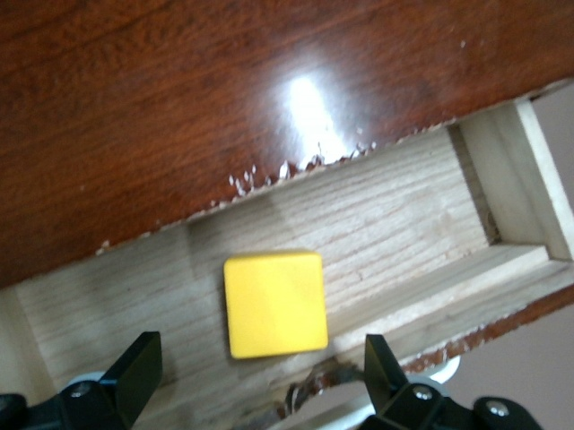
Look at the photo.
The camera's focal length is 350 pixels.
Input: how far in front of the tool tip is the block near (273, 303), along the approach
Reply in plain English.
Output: The axial distance from the jaws to the block near (273, 303) is 0.013 m.
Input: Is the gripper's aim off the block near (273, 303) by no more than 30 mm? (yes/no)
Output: yes
